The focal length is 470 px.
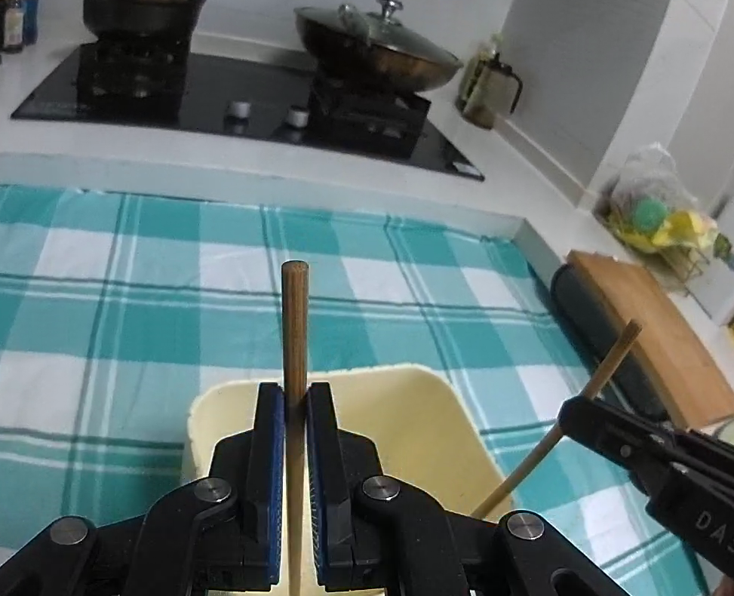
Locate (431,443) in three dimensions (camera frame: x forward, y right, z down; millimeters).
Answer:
(286, 43, 92)

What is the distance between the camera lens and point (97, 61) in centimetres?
56.7

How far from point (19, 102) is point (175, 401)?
519 millimetres

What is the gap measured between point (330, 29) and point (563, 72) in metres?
0.556

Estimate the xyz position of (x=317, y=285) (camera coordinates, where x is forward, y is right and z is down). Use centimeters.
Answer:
(50.2, -5.4, -1.3)

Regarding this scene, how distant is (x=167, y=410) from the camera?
13.00 inches

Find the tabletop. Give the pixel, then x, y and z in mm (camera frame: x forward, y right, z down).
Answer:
(7, 353), at (298, -291, 50)

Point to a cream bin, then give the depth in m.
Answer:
(452, 443), 0.272 m

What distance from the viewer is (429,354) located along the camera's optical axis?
0.484 meters

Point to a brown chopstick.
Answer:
[296,323]

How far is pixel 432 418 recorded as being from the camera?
28.7 cm

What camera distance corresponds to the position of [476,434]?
261mm

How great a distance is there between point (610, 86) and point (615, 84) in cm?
1.3

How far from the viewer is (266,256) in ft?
1.670

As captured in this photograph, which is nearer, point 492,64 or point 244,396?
point 244,396

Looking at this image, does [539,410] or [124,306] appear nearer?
[124,306]

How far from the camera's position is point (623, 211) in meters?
0.802

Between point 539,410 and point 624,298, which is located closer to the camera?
point 539,410

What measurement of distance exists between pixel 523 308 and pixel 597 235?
0.299 meters

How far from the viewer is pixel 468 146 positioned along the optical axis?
0.902 meters
